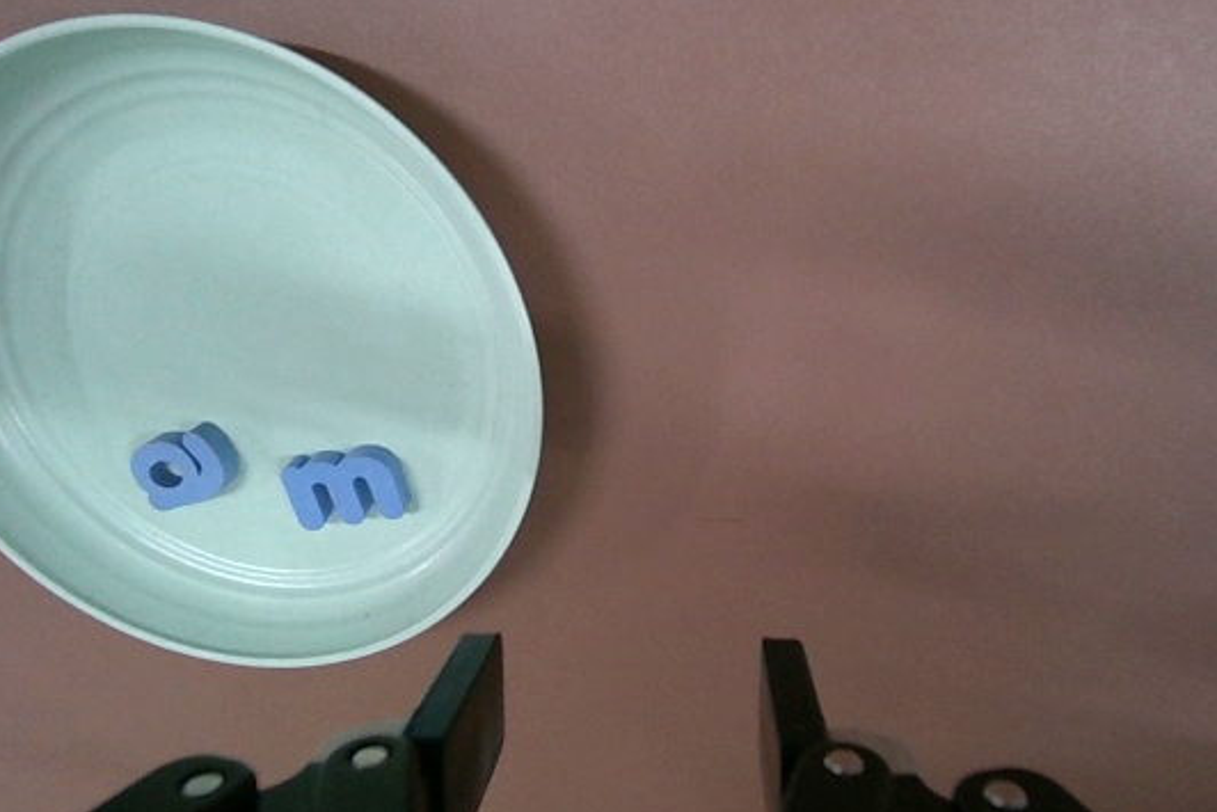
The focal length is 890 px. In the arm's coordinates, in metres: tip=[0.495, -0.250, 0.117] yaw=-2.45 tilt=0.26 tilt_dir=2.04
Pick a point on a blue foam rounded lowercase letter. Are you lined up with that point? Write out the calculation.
Blue foam rounded lowercase letter: at (184, 463)
Spot straight below the gripper: (673, 441)
Error right in the picture ≈ -0.155 m
Error up in the picture ≈ -0.003 m
Picture right, in the arm's axes = (cos(yaw), sin(yaw)) = (cos(-2.45), sin(-2.45)) = (-0.770, -0.638)
Picture up, in the arm's axes = (-sin(yaw), cos(yaw)) = (0.638, -0.770)
Move = error right × picture right + error up × picture up = -0.155 × (-0.770, -0.638) + (-0.003) × (0.638, -0.770) = (0.117, 0.101) m
New position = tip + move = (0.495, -0.250) + (0.117, 0.101) = (0.612, -0.149) m
Distance to move = √(0.117² + 0.101²) = 0.155 m
Lined up (within 0.02 m)? 0.155 ≥ 0.02, so no
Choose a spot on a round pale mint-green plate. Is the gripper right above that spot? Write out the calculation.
Round pale mint-green plate: at (81, 161)
Spot straight below the gripper: (673, 441)
Error right in the picture ≈ -0.170 m
Error up in the picture ≈ 0.090 m
Picture right, in the arm's axes = (cos(yaw), sin(yaw)) = (cos(-2.45), sin(-2.45)) = (-0.770, -0.638)
Picture up, in the arm's axes = (-sin(yaw), cos(yaw)) = (0.638, -0.770)
Move = error right × picture right + error up × picture up = -0.170 × (-0.770, -0.638) + 0.090 × (0.638, -0.770) = (0.188, 0.039) m
New position = tip + move = (0.495, -0.250) + (0.188, 0.039) = (0.683, -0.211) m
Distance to move = √(0.188² + 0.039²) = 0.192 m
Lined up (within 0.02 m)? 0.192 ≥ 0.02, so no
